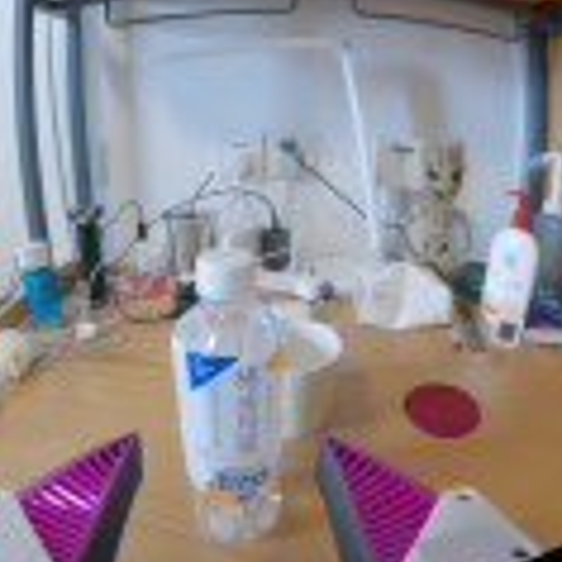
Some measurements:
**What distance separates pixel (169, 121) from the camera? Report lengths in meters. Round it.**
0.67 m from the camera.

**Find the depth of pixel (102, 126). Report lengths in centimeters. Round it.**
The camera is 68 cm from pixel (102, 126).

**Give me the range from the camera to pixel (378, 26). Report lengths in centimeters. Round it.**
Its depth is about 61 cm.

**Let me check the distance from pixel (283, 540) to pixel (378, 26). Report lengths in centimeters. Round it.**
74 cm

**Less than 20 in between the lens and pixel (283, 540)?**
yep

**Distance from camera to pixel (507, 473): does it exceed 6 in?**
yep

